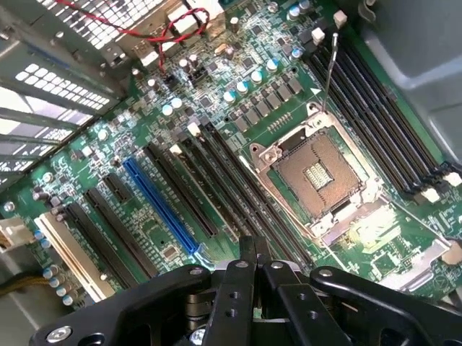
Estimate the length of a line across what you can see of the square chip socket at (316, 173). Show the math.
Actual size ≈ 8.3 cm
Opposite edges: (286, 133), (350, 218)
Apparent size = √((350 - 286)² + (218 - 133)²) = 106 px
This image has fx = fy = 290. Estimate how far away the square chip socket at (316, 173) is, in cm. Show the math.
Depth = focal length · actual size / apparent size = 290 · 8.3 / 106 = 22.7 cm
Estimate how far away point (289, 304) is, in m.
0.09
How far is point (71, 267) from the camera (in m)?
0.22
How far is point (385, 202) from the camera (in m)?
0.21
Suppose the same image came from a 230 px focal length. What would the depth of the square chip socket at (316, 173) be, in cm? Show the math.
Depth = focal length · actual size / apparent size = 230 · 8.3 / 106 = 18.0 cm
